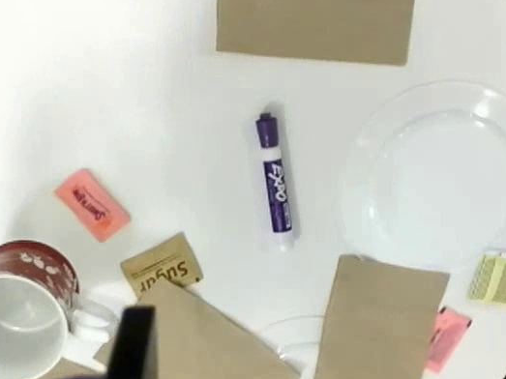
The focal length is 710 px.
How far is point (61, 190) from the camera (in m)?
0.61
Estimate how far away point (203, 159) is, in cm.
61.3
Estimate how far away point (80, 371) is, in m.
0.67
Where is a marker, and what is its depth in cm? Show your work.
Location: (269, 128)
Endpoints: (265, 113), (285, 248)
Apparent span = sqrt((285 - 265)^2 + (248 - 113)^2) = 136 px
True span: about 12.2 cm
Depth = focal length * true span / apparent span = 710 * 12.2 / 136 = 63.7 cm
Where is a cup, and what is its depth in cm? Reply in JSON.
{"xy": [19, 311], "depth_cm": 64.4}
